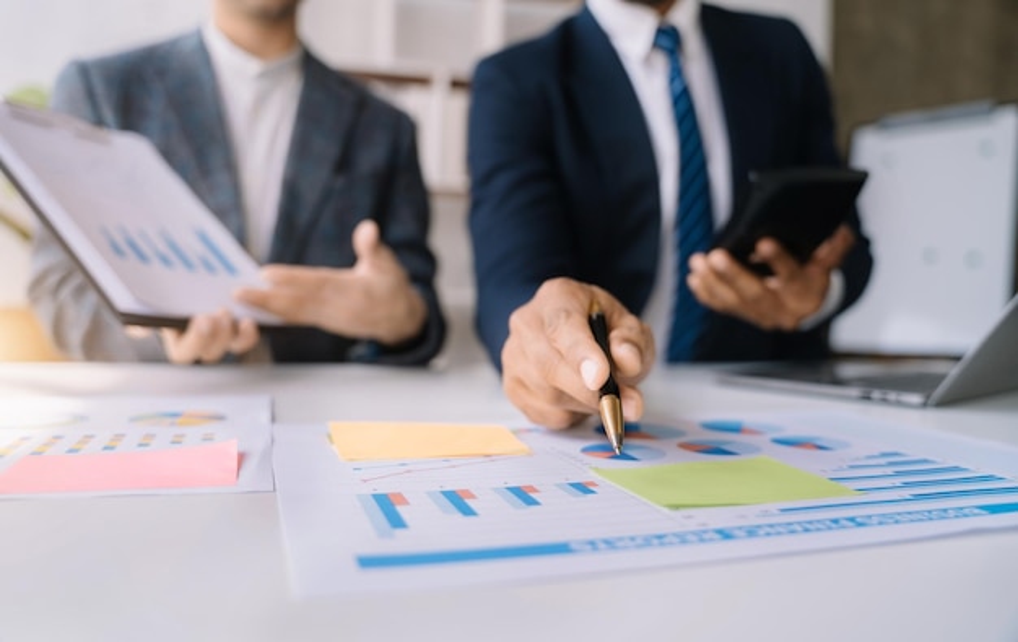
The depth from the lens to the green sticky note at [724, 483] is 44 centimetres.
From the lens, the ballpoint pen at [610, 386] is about 48 centimetres away.
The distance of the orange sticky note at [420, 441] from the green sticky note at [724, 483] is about 13 centimetres.
